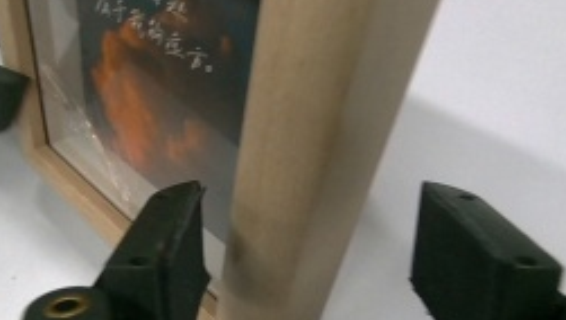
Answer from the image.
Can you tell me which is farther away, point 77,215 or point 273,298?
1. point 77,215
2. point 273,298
1. point 77,215
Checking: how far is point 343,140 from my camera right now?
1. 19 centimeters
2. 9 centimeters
2. 9 centimeters
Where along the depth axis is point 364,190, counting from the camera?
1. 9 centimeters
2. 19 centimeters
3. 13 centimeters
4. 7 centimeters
1. 9 centimeters
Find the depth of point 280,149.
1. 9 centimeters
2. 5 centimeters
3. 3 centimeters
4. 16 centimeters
1. 9 centimeters
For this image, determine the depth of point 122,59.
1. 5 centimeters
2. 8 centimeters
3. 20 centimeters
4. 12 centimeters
4. 12 centimeters
